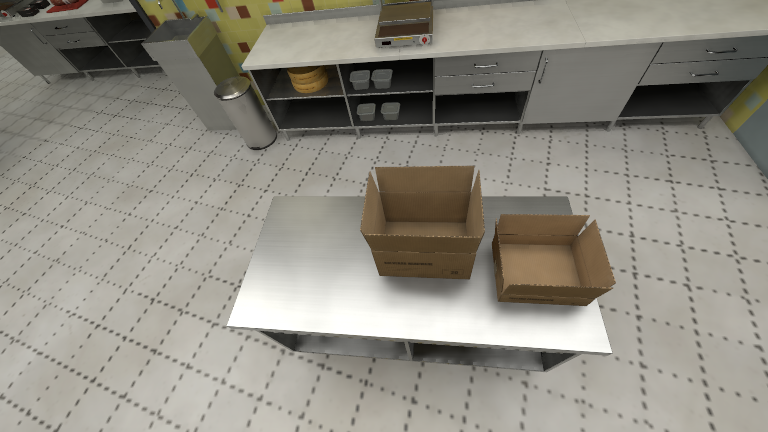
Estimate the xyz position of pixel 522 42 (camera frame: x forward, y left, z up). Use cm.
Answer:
(227.1, -99.9, 125.1)

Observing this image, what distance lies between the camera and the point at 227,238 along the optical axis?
2.708 m

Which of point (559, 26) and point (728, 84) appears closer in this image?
point (559, 26)

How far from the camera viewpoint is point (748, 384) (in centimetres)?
171.2

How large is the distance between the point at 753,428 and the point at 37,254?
5.257m

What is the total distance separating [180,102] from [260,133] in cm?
172.1

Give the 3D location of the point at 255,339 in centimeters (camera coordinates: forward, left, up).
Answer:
(218.5, 89.2, -85.7)

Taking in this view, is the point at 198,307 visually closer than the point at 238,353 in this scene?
No

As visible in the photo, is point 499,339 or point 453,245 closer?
point 453,245

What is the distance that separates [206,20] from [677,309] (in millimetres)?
4346

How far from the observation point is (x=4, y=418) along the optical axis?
2.095m

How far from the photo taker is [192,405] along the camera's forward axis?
6.552 feet

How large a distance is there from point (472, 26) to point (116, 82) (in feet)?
16.441

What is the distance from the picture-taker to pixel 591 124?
115.42 inches

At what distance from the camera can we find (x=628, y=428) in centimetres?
167.1

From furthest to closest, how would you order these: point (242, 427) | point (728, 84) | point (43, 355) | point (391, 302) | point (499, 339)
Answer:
point (728, 84), point (43, 355), point (242, 427), point (391, 302), point (499, 339)

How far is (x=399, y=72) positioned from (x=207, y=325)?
2.618 metres

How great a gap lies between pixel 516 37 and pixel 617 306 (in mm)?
1986

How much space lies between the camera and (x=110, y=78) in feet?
15.184

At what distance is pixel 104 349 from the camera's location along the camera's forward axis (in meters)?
2.280

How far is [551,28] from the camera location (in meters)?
2.327

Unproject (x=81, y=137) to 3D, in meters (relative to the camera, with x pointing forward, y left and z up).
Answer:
(3.853, 3.702, 0.961)

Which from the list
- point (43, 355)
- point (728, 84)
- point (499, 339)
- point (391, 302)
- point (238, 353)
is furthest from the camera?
point (728, 84)
